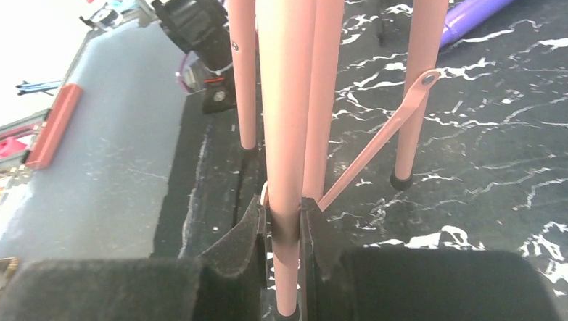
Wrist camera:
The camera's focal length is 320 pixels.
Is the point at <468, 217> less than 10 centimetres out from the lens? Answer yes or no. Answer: no
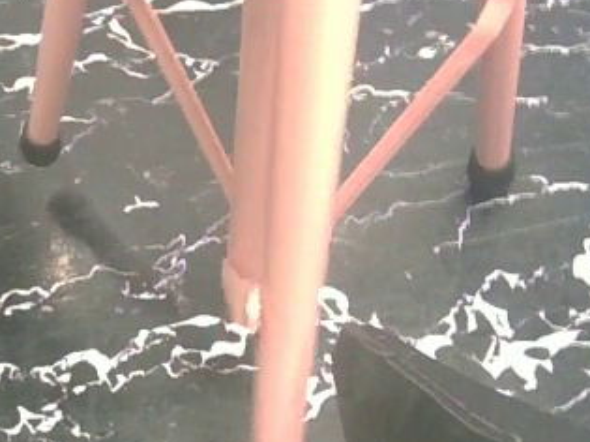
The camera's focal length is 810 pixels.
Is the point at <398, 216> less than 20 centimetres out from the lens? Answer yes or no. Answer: no
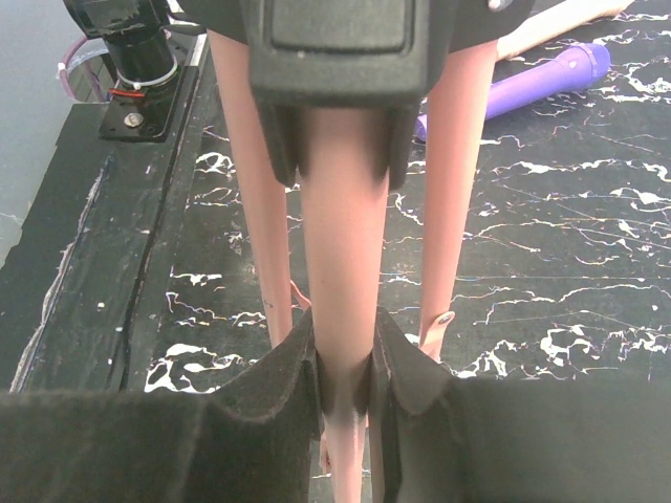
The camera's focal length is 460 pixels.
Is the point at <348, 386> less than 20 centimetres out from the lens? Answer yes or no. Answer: yes
